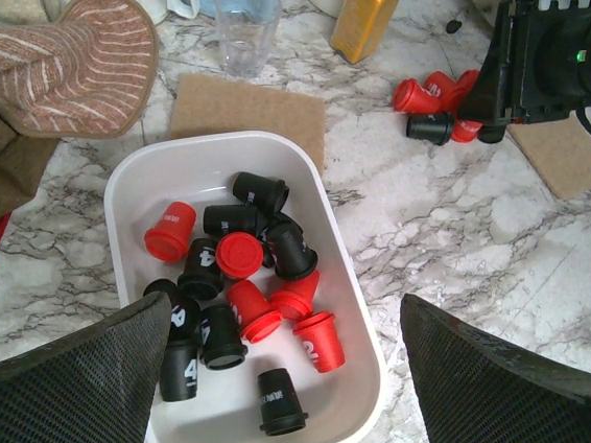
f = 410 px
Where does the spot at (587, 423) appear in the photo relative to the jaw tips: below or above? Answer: Below
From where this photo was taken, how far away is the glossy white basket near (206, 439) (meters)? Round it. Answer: About 0.30 metres
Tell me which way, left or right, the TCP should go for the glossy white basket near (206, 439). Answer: Left
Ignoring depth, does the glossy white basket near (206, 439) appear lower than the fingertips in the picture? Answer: Yes
